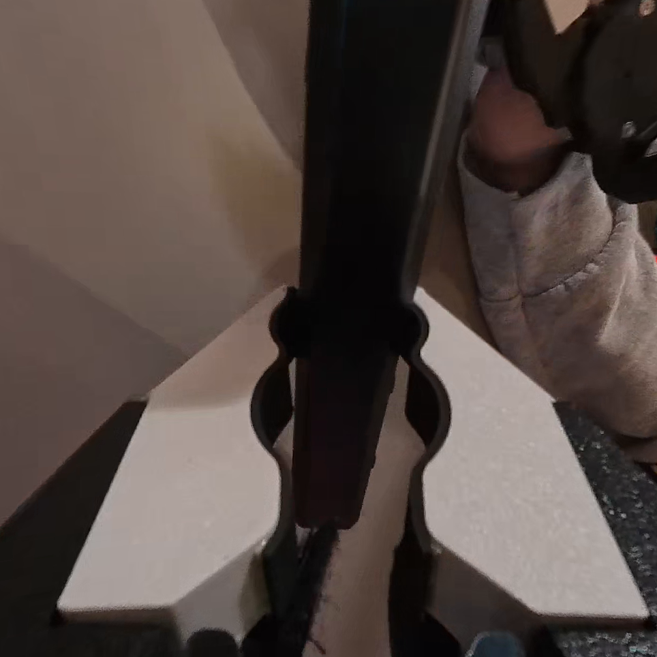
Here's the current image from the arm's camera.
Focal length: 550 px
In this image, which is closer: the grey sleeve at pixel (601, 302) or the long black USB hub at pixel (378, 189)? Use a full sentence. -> Of the grey sleeve at pixel (601, 302) and the long black USB hub at pixel (378, 189), the camera is closer to the long black USB hub.
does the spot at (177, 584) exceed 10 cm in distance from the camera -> no
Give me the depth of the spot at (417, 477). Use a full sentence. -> The spot at (417, 477) has a depth from the camera of 7.9 cm.
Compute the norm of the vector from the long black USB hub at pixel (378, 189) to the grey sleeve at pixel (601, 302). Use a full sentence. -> From the long black USB hub at pixel (378, 189) to the grey sleeve at pixel (601, 302) it is 25.8 cm.
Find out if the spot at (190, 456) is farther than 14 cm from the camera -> no
